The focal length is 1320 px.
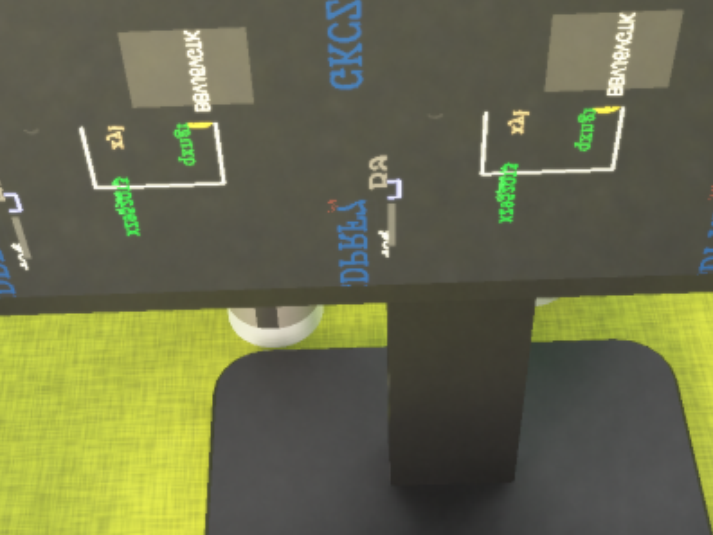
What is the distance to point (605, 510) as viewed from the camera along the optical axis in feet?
1.91

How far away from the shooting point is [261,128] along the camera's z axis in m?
0.41

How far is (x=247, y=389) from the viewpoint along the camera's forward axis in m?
0.63

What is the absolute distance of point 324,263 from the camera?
461 millimetres

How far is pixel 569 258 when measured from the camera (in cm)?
46.2

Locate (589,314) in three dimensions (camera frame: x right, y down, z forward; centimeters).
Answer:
(11.7, 2.3, 66.5)

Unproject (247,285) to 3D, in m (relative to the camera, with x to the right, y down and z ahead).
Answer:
(-0.039, 0.006, 0.469)

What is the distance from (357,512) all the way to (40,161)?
0.24m

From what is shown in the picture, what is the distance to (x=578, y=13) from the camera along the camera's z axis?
380 millimetres

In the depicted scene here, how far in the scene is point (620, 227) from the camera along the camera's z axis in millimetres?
451

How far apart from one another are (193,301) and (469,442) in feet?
0.50

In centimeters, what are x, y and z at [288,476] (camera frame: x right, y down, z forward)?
(-3.1, 9.4, 59.6)

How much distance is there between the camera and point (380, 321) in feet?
2.18

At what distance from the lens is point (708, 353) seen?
0.65 m
